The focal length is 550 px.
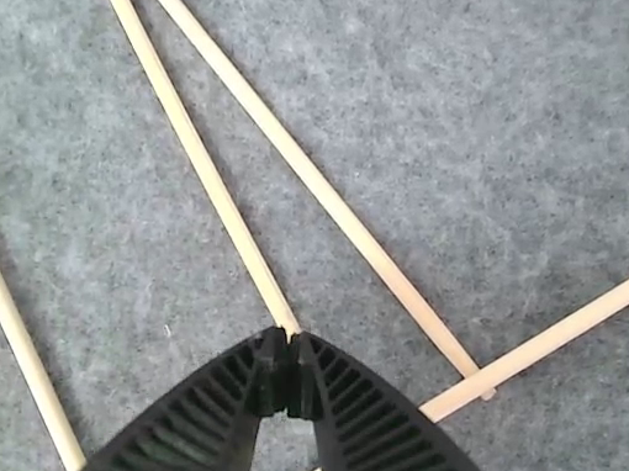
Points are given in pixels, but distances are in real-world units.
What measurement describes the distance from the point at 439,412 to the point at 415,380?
0.011 metres

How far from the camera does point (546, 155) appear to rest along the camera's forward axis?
0.523 ft

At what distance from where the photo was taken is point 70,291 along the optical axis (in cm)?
17.2

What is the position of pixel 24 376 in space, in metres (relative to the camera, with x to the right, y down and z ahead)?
(-0.087, 0.042, 0.169)

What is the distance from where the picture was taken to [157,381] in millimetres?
164

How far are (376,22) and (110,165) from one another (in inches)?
3.67

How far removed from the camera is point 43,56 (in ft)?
0.607

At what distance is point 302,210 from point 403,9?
69 millimetres

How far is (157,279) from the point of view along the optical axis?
0.169 metres

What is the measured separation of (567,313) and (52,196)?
0.158 meters

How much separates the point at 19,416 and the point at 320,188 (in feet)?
0.369

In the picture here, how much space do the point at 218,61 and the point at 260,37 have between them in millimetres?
15

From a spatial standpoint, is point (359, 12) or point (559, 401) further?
point (359, 12)

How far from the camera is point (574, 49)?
163mm

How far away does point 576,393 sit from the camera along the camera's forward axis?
0.149 metres

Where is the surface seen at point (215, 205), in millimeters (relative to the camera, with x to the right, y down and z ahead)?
(-30, -9, 170)

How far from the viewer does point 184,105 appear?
0.579 ft

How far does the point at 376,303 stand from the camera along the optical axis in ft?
0.524

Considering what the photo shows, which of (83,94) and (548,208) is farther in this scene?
(83,94)

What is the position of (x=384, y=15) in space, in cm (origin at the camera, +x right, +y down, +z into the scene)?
(2.1, -6.7, 17.3)
